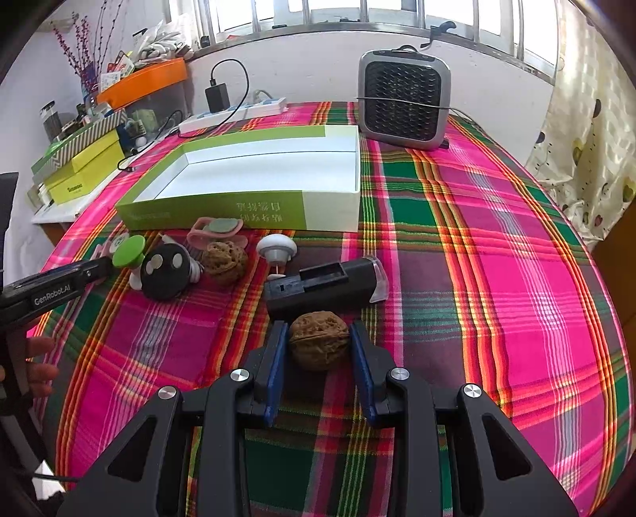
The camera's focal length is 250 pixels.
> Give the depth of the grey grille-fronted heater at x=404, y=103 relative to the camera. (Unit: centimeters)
23.0 centimeters.
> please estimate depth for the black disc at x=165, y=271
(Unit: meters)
0.146 meters.
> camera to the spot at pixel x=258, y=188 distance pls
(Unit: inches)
8.9 inches.
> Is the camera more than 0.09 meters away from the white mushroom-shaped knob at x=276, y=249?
Yes.
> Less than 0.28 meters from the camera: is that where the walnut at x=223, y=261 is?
Yes.
